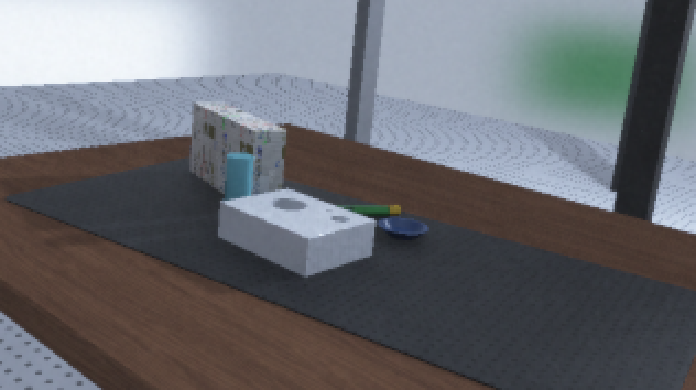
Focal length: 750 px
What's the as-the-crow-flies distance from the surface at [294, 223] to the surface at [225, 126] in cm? 20.8
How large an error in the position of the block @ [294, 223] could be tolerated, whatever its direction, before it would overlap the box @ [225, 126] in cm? 3.8
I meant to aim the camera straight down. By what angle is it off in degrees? 74
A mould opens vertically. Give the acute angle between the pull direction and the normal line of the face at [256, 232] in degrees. 89
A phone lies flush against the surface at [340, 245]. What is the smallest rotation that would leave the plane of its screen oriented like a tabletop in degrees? 90
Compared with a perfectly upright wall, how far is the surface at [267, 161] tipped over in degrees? 0
